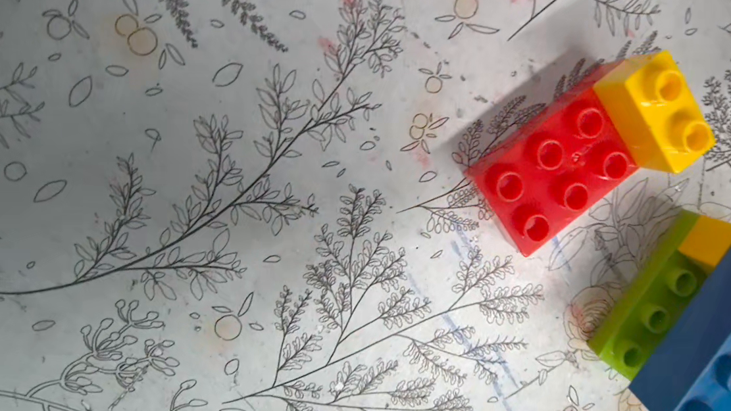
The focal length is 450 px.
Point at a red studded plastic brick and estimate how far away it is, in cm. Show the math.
Location: (562, 162)
Opposite edges: (533, 120), (596, 202)
Span in the image = √((596 − 533)² + (202 − 120)²) = 103 px
Physical span ≈ 3.3 cm
Depth = focal length × physical span / span in the image = 450 × 3.3 / 103 = 14.4 cm
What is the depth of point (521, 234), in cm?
14.5
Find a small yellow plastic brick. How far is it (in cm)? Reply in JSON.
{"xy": [645, 96], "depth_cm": 12.8}
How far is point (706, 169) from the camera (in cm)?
17.6
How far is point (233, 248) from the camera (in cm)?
15.4
